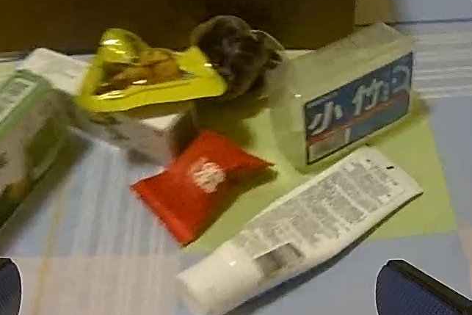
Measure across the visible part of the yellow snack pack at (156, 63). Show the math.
True size ≈ 7.0 cm
Edges: (86, 75), (205, 56)
Size in the image = √((205 - 86)² + (75 - 56)²) = 121 px
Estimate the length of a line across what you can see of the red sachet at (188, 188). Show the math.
True size ≈ 5.9 cm
Edges: (158, 216), (237, 145)
Size in the image = √((237 - 158)² + (216 - 145)²) = 106 px
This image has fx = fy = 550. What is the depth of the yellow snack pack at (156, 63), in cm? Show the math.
Distance = focal length × true size / size in the image = 550 × 7.0 / 121 = 31.8 cm
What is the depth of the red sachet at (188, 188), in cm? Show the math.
Distance = focal length × true size / size in the image = 550 × 5.9 / 106 = 30.6 cm
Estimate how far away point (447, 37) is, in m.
0.366
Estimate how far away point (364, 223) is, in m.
0.272
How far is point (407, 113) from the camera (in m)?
0.318
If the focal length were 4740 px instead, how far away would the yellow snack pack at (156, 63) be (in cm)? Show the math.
Distance = focal length × true size / size in the image = 4740 × 7.0 / 121 = 274.2 cm
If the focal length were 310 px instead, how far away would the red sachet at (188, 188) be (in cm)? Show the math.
Distance = focal length × true size / size in the image = 310 × 5.9 / 106 = 17.3 cm
